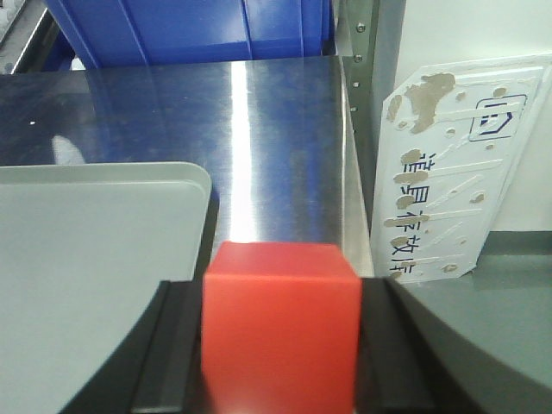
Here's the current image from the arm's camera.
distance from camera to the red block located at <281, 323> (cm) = 8.5
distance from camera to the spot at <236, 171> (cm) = 39.6
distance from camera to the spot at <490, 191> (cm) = 96.2
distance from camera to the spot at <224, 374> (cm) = 7.8
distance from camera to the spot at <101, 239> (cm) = 35.1
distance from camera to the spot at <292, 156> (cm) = 40.1
